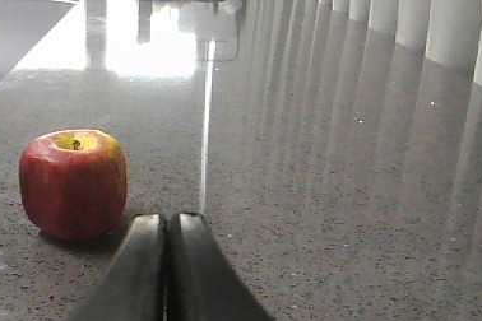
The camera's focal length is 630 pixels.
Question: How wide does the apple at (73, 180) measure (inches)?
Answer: Measured across, the apple at (73, 180) comes to 2.8 inches.

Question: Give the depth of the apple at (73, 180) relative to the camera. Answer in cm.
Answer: The apple at (73, 180) is at a depth of 39.9 centimeters.

